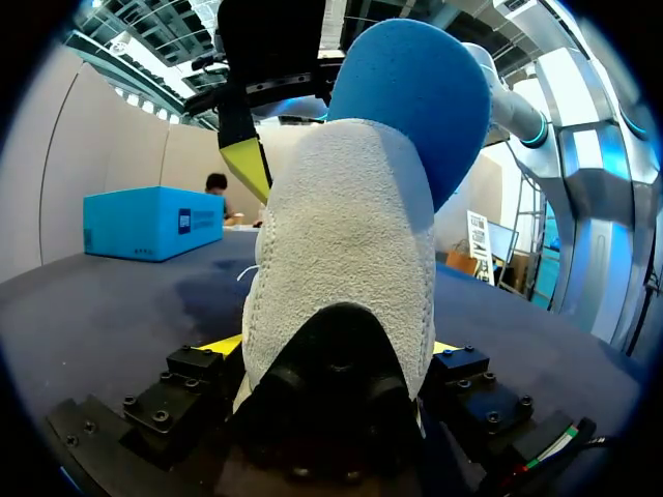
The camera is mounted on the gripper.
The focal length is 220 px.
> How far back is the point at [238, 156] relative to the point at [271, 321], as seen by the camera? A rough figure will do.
About 25 mm
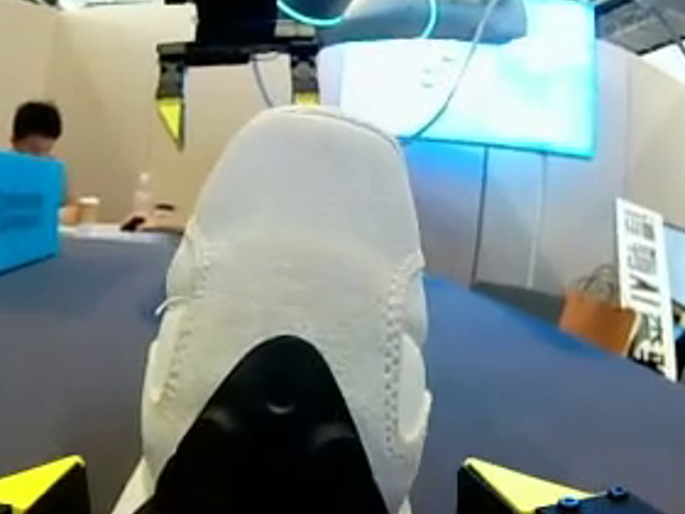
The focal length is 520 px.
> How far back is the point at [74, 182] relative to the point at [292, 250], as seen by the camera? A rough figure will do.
About 2291 mm
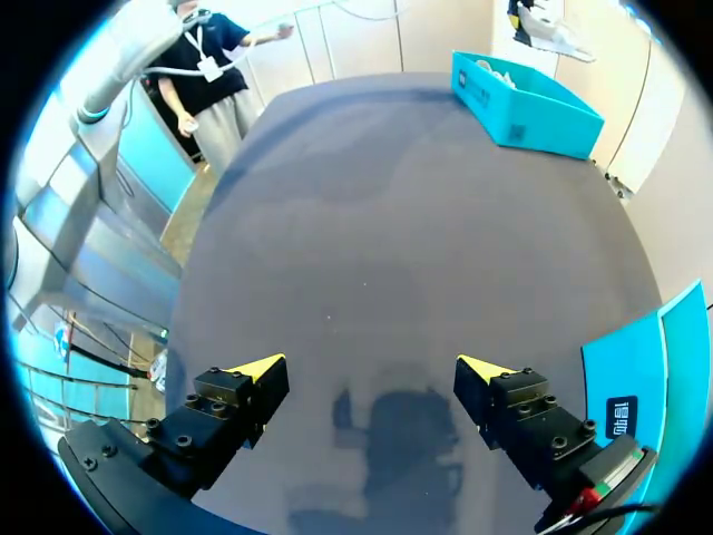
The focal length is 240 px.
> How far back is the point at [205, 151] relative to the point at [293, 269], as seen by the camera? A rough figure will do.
About 513 mm
